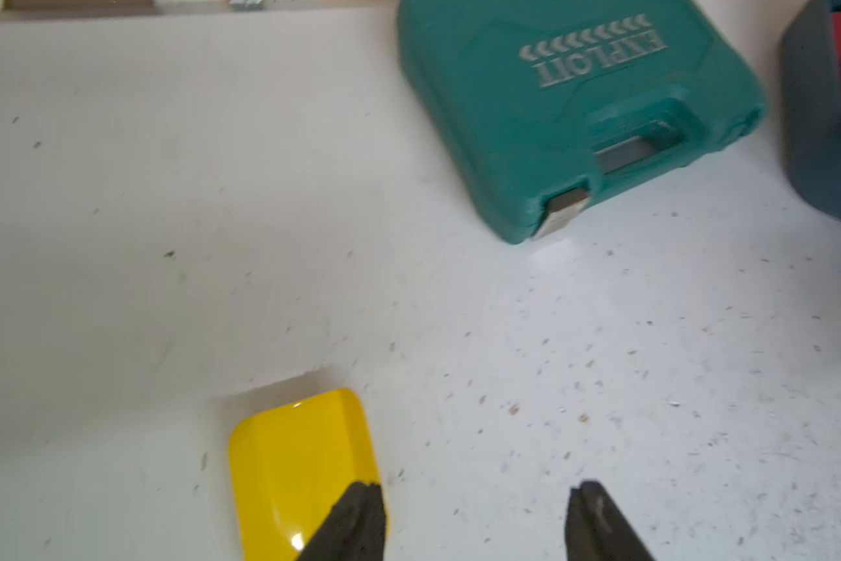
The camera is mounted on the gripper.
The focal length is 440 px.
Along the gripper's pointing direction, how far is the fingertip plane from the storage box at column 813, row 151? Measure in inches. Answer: 11.5 inches
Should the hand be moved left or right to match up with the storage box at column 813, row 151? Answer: right
